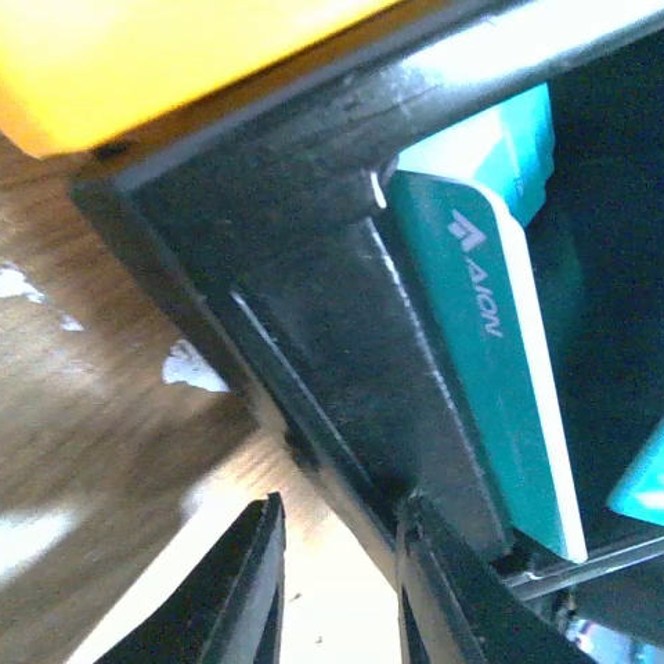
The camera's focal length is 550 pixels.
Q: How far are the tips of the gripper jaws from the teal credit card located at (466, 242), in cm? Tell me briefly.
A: Measured from the fingertips, the teal credit card located at (466, 242) is 5.9 centimetres away.
